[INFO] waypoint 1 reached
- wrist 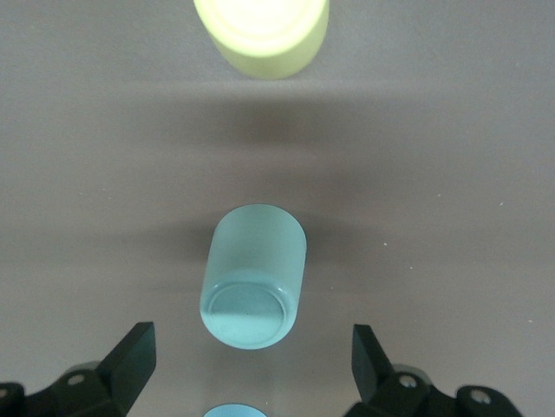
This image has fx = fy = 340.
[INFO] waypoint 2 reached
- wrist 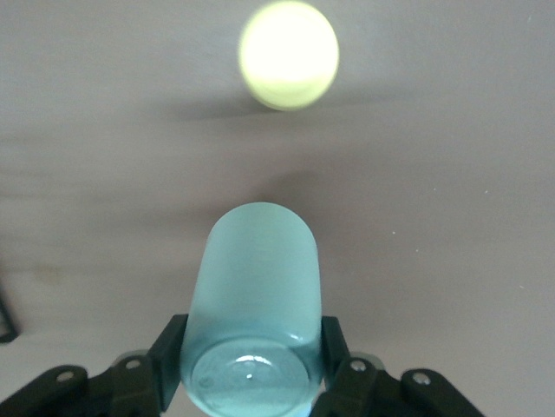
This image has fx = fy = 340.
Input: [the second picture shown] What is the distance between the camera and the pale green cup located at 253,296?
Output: 134 mm
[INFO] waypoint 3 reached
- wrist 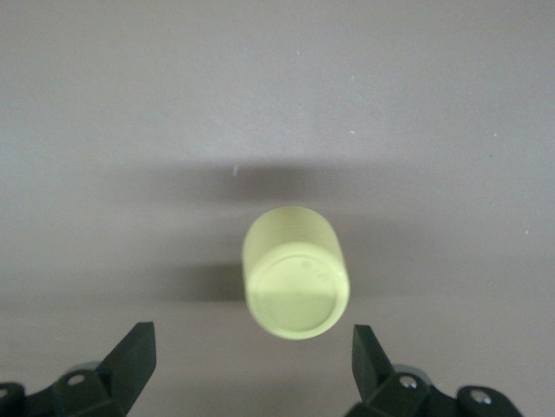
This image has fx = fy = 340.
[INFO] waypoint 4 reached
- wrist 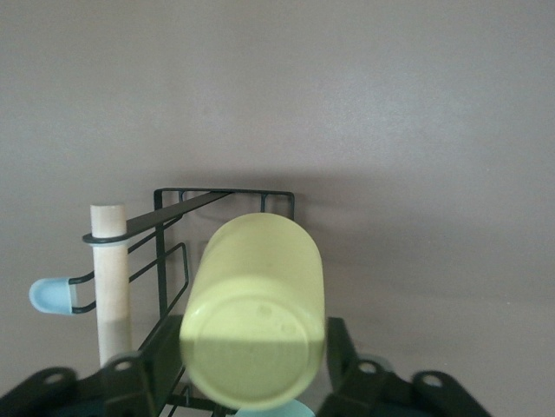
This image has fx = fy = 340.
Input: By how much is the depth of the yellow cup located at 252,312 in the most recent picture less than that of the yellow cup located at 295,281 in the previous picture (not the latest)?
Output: 48 mm
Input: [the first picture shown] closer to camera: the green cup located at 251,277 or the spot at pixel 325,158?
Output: The green cup located at 251,277
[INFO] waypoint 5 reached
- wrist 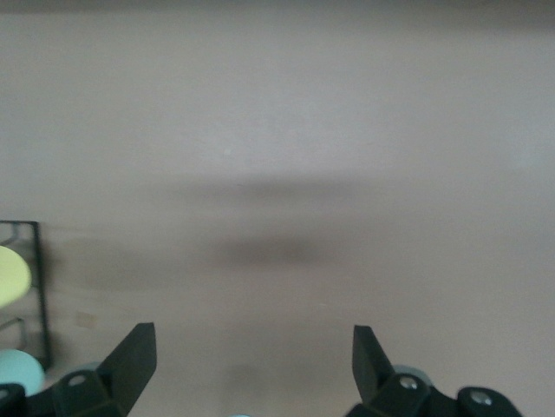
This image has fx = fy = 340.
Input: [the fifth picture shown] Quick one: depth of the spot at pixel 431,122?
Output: 464 mm
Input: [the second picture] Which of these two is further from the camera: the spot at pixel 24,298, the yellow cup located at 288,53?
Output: The spot at pixel 24,298
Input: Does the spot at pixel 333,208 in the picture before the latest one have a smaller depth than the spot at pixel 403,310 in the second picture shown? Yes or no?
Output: Yes
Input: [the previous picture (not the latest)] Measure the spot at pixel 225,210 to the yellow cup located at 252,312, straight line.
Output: 190 mm
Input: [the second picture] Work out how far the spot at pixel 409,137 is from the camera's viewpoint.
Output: 285 mm
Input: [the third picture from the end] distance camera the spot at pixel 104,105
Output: 250 mm
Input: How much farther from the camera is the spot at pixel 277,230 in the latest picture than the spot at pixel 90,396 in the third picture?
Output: 383 mm
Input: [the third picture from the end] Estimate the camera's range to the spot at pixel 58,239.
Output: 263 mm
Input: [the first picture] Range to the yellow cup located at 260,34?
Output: 139 mm
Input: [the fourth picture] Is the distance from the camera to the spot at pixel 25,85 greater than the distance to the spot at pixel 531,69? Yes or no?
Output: Yes
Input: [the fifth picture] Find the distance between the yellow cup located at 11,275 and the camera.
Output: 409 mm
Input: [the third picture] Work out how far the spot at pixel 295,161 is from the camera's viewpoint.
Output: 258 mm
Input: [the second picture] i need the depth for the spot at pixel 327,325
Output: 142 mm
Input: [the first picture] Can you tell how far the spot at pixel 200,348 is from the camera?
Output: 309 mm
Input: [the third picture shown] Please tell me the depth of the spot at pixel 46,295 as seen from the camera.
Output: 270 mm
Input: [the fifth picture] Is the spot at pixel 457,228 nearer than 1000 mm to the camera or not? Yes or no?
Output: Yes
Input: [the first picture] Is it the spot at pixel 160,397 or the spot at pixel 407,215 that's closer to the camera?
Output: The spot at pixel 407,215
